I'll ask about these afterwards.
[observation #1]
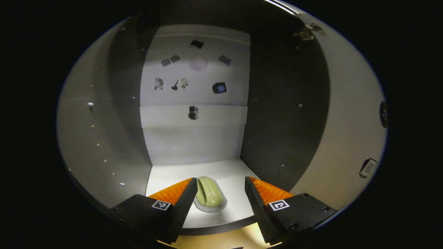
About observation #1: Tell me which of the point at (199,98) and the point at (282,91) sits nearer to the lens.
The point at (282,91).
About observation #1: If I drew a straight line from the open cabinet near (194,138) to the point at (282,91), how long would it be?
30.4 centimetres.
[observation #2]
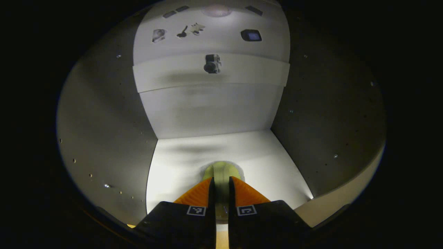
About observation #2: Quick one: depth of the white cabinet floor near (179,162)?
24.2 centimetres.
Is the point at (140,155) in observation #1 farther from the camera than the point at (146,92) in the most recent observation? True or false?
True.
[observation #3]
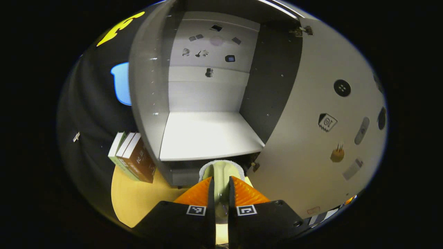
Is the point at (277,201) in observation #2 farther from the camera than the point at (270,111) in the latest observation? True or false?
False.
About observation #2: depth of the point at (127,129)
15.2 centimetres.
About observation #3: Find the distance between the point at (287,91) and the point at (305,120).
11.5 centimetres.
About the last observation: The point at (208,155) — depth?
31.9 centimetres.
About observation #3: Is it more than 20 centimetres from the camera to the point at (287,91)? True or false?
True.
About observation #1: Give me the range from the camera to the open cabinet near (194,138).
35.6 centimetres.
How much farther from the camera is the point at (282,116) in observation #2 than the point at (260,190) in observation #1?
19.3 centimetres.
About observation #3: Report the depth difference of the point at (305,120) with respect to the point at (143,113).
3.4 centimetres.
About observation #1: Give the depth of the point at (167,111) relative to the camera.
29.7 centimetres.
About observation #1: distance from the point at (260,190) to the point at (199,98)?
30.4 centimetres.
